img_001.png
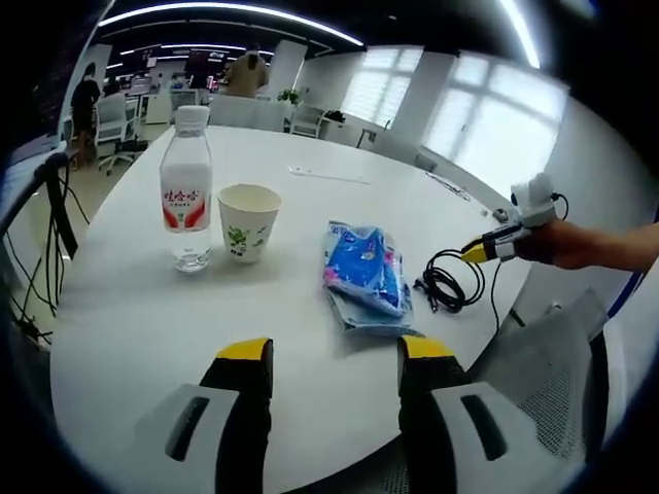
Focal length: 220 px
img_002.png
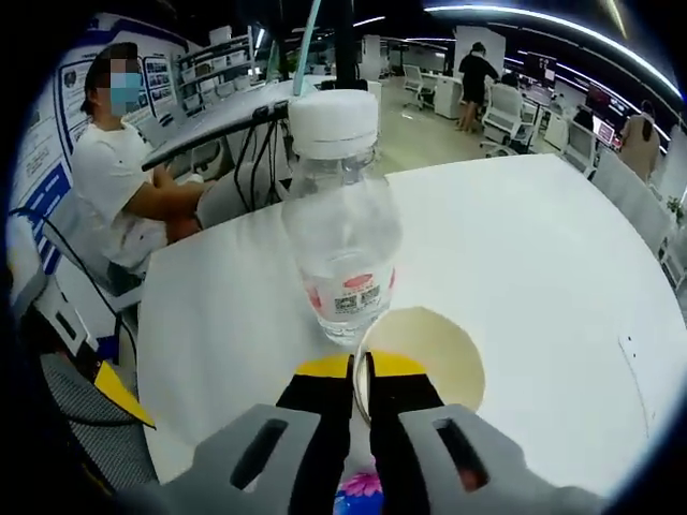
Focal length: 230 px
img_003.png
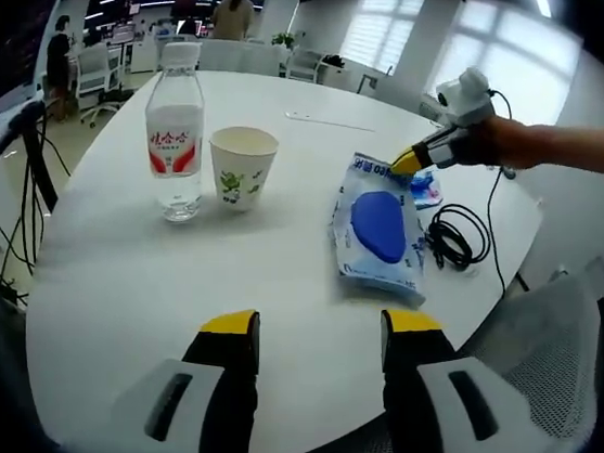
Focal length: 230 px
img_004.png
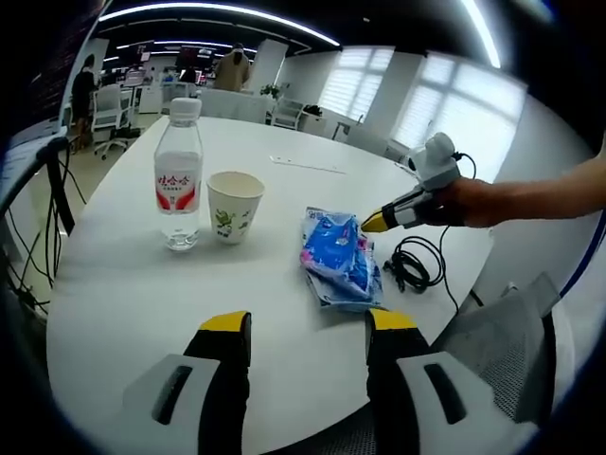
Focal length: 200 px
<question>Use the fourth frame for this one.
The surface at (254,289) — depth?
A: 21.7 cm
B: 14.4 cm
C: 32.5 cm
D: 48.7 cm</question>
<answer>A</answer>
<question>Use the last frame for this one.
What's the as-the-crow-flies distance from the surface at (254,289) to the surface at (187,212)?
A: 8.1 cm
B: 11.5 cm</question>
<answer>B</answer>
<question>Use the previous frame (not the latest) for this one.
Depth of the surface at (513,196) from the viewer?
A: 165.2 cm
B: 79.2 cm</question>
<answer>B</answer>
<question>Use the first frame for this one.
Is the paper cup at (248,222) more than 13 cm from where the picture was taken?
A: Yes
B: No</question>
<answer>A</answer>
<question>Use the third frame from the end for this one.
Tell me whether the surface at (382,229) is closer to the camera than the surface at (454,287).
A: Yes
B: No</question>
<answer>A</answer>
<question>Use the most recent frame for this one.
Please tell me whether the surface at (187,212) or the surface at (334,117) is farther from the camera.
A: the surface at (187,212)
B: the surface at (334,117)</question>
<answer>B</answer>
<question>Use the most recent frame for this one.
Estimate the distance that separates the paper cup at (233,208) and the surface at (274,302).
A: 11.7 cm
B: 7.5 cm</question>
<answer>A</answer>
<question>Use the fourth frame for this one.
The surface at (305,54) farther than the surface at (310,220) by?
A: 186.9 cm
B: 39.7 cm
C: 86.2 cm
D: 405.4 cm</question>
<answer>D</answer>
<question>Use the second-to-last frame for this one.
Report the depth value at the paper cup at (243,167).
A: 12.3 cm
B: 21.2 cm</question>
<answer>B</answer>
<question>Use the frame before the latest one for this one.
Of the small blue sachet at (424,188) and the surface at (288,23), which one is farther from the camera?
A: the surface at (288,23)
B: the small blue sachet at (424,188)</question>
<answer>A</answer>
